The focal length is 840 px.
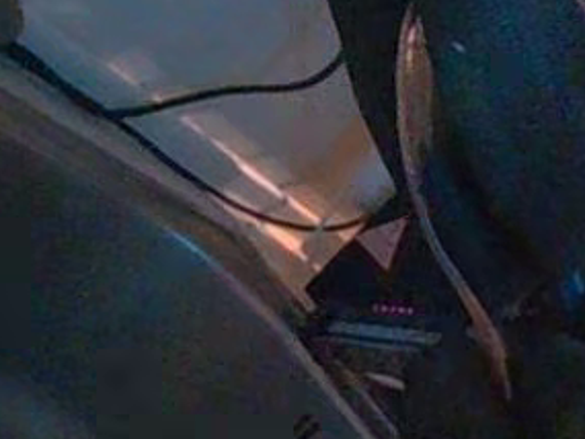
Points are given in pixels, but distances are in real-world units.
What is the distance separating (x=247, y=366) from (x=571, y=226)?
17.92 inches

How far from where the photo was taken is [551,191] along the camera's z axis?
0.093 meters

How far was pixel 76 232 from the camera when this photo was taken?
1.756ft

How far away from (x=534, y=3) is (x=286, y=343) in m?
0.447

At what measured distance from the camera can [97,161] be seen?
0.532 meters

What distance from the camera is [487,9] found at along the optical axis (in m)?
0.091

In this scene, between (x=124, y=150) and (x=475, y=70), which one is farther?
(x=124, y=150)

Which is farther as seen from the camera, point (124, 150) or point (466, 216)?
point (124, 150)

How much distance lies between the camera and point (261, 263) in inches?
22.85

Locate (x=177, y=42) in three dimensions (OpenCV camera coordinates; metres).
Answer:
(-0.077, -0.122, 0.622)

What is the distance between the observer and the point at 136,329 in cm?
55.8

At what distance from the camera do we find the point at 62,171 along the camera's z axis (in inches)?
20.34

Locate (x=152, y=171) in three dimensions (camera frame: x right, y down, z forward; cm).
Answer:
(-9.0, -3.0, 58.2)

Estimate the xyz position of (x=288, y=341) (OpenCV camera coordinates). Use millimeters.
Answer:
(-2, 77, 527)

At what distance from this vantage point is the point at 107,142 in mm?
565

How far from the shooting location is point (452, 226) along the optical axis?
0.097m

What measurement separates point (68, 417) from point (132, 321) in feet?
0.259

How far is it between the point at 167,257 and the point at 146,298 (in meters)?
0.033

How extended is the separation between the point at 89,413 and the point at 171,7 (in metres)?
0.278
